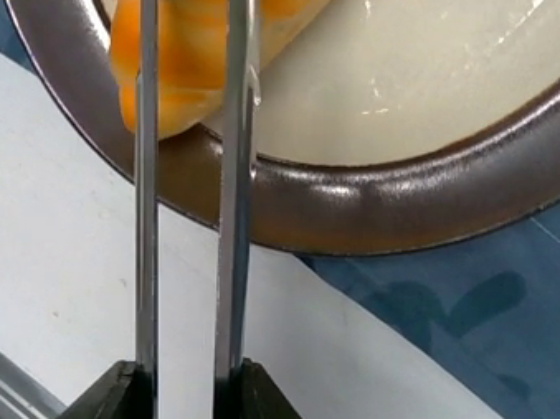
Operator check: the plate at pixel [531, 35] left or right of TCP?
right
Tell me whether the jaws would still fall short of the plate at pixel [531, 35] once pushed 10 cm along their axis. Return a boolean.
false
